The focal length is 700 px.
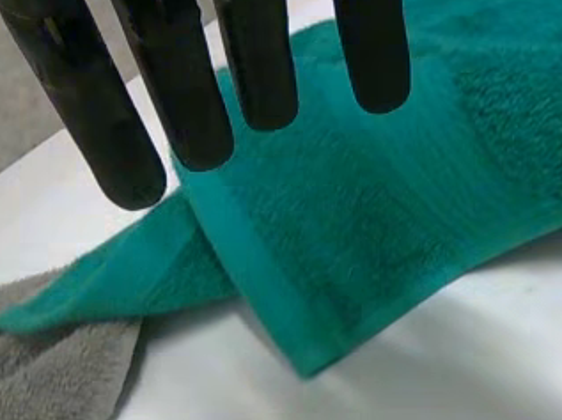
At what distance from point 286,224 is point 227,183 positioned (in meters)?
0.023

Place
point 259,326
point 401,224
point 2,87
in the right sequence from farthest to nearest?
1. point 2,87
2. point 259,326
3. point 401,224

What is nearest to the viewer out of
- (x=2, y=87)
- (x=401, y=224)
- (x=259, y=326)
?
(x=401, y=224)

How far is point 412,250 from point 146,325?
0.422ft

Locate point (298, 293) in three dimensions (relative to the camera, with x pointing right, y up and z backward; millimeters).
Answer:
(6, -27, -222)

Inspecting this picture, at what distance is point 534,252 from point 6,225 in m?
0.427

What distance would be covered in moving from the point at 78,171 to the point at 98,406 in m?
0.321

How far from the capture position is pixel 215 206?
8.91 inches

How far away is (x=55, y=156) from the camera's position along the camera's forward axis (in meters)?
0.616

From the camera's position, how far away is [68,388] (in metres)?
0.249

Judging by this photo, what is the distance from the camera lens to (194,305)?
11.25 inches

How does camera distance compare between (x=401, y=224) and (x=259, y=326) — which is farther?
(x=259, y=326)

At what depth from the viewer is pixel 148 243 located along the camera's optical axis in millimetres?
263

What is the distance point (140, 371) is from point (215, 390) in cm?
4.4

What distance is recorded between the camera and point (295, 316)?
0.222 metres

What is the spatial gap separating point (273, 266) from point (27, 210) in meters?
0.360

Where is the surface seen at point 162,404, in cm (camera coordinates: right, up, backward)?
(-4.2, -6.9, -24.7)

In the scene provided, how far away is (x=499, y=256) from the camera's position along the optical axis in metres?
0.219

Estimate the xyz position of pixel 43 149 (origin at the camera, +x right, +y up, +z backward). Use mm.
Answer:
(-213, 53, -666)

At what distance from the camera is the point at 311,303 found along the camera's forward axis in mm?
221

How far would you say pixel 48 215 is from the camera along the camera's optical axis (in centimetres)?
49.9

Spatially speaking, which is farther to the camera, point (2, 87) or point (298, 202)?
point (2, 87)
